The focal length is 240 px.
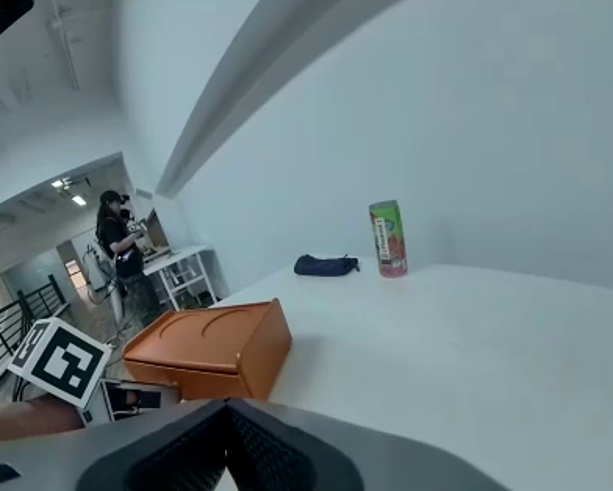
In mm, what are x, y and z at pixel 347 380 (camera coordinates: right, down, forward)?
(60, 165, 276)

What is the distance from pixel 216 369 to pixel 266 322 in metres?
0.093

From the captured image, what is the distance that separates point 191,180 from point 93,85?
7.225 ft

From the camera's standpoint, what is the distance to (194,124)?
1151 millimetres

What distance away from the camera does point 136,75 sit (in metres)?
1.352

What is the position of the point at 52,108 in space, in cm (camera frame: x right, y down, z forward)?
(-278.9, -186.0, 163.2)

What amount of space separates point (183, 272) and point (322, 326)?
72.96 inches

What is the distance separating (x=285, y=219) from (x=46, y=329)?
1013 mm

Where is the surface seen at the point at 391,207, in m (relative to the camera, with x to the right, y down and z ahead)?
(0.164, -0.074, 0.474)

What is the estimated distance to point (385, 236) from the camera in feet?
1.605

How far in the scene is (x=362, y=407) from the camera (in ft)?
0.766

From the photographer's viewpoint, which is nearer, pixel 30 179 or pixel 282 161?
pixel 282 161

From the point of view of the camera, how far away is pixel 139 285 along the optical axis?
1.735 meters

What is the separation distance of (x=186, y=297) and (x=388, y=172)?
10.031ft

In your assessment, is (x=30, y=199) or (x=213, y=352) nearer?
(x=213, y=352)

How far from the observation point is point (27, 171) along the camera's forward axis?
4.834ft

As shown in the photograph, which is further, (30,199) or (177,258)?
(30,199)

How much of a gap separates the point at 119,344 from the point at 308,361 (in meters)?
2.866

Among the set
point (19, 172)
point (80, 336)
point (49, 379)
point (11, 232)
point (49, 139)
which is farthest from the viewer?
point (11, 232)

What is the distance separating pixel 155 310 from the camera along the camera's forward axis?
1840 mm

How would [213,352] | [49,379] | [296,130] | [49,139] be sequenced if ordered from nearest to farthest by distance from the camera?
[49,379] < [213,352] < [296,130] < [49,139]

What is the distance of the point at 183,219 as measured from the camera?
2.512m

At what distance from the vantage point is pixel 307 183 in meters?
0.919
